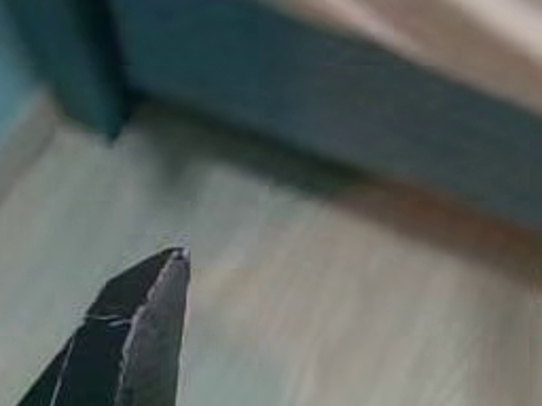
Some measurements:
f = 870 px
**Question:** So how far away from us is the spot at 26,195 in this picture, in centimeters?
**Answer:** 95.3 centimeters

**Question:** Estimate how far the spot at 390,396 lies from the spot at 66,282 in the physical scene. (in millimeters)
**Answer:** 348 millimeters

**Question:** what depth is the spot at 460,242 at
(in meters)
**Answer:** 0.889 meters

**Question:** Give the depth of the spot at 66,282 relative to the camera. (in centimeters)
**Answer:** 89.1 centimeters

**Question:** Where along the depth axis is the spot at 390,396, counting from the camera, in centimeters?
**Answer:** 80.6 centimeters

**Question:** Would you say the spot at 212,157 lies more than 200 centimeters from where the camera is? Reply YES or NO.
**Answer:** NO

